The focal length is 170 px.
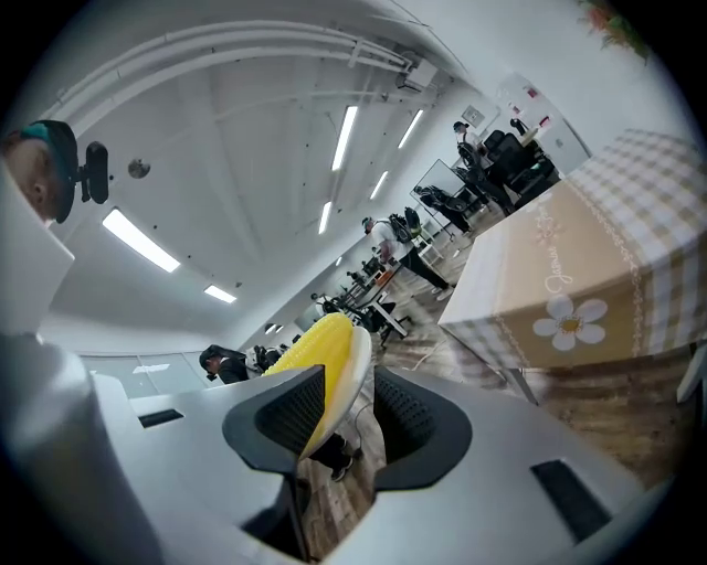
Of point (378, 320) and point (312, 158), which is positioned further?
point (312, 158)

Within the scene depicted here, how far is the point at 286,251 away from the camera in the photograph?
5.08 m

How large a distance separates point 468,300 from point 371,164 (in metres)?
5.59

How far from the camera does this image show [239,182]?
2.38 metres

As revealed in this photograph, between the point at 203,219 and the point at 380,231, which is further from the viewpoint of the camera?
the point at 203,219

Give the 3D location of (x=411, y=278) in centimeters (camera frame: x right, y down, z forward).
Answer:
(169.7, -12.6, 448.2)

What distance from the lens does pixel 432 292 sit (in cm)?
264.6

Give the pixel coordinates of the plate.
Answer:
(351, 375)

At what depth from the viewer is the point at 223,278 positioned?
3840mm

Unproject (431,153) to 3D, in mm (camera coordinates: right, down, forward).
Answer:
(2399, -3848, 3928)

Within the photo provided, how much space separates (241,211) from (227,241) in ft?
2.54

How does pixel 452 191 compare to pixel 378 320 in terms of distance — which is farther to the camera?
pixel 452 191

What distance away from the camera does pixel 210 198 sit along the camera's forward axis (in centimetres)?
215.3

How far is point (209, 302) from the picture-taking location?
3.77 metres

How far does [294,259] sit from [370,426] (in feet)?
15.68

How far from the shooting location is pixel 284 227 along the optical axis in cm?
437.8

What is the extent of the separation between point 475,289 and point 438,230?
20.808 feet

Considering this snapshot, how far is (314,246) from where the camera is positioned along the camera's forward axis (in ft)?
17.55
